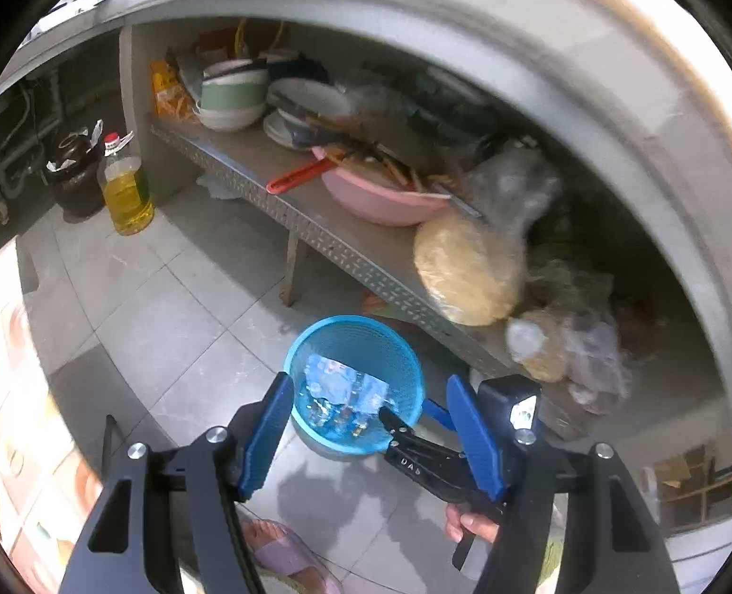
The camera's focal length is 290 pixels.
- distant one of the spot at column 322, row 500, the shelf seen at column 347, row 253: the spot at column 322, row 500
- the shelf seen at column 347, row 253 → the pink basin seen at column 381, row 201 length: 9.5 centimeters
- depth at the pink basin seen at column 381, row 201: 39.0 centimeters
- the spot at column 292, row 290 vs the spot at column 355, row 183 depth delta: 29.1 centimeters
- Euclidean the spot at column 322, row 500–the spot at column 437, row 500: 27.9 centimeters
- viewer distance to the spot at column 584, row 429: 37.7 centimeters
